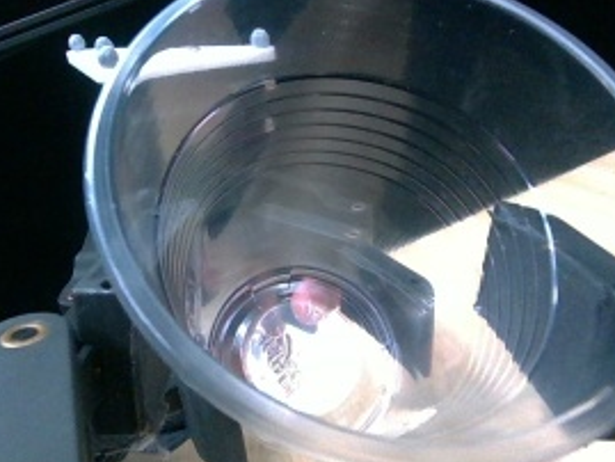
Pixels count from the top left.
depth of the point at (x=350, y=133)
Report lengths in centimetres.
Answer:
Maybe 12 centimetres.
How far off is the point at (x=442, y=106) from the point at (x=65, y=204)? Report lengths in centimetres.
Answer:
Roughly 85 centimetres.
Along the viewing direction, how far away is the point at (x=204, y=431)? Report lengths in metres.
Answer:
Maybe 0.09 metres.
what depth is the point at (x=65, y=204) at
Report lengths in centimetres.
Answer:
Its depth is about 84 centimetres.
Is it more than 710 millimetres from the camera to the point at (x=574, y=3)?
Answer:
Yes.
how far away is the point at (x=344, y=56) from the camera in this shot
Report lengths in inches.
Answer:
Close to 4 inches.
